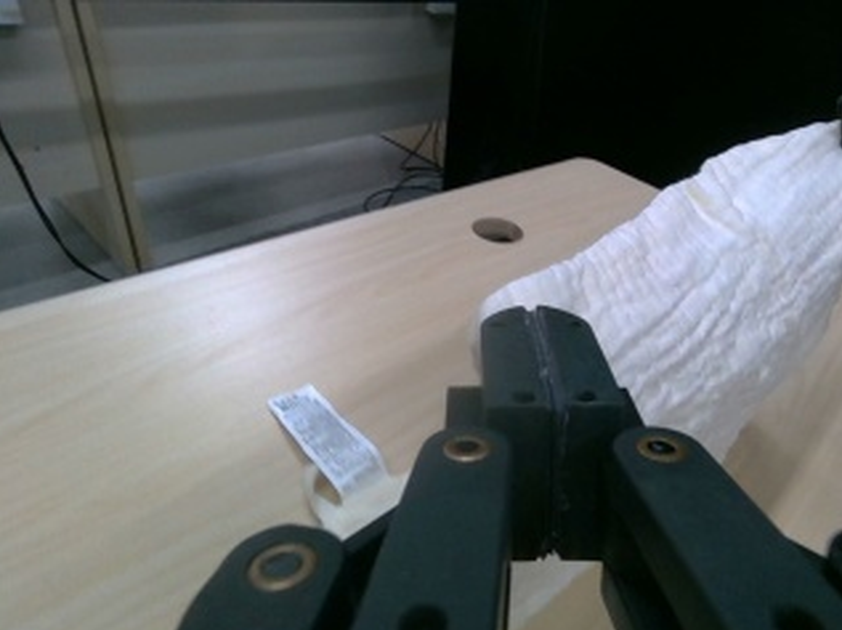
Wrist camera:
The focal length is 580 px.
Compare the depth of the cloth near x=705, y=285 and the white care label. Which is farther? The white care label sits farther back.
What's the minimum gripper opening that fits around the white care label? 1.1 in, roughly.
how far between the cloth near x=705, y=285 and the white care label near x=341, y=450 They're about 8.4 in apart.
